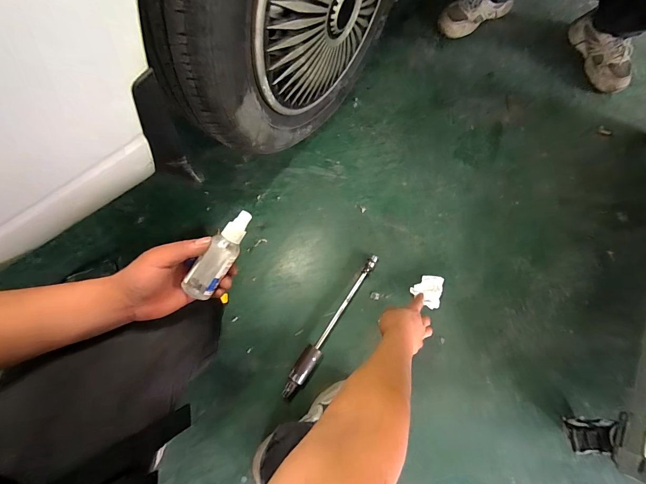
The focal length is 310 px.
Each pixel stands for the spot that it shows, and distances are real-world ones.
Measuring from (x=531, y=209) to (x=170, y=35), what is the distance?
2.837ft

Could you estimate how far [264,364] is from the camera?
69.0cm

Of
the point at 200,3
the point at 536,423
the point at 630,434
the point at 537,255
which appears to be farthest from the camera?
the point at 537,255

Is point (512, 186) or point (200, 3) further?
point (512, 186)

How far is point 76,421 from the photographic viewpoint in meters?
0.371

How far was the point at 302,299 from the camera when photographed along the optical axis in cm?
73.6

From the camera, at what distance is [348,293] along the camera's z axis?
72.7cm

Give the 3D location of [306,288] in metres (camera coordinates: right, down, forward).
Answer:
(-0.040, 0.113, 0.741)

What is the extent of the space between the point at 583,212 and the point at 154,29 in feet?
3.282

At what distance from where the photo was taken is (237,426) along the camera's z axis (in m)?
0.664

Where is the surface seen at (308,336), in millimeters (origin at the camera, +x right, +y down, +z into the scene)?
(-33, 218, 708)

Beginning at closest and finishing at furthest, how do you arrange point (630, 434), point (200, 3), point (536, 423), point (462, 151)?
point (200, 3) → point (630, 434) → point (536, 423) → point (462, 151)

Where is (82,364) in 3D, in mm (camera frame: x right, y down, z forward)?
(-301, 154, 385)

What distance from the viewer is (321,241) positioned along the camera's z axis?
777 mm

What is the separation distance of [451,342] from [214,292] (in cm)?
56.1

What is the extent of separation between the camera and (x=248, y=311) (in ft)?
2.395

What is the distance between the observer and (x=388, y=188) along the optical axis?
0.823 metres

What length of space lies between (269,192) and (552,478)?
89.4 centimetres

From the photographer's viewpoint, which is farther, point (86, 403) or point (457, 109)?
point (457, 109)

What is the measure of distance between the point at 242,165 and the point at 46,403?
0.627 m

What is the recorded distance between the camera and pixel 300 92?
2.113 ft

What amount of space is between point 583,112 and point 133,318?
3.948ft

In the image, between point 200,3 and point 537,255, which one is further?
point 537,255
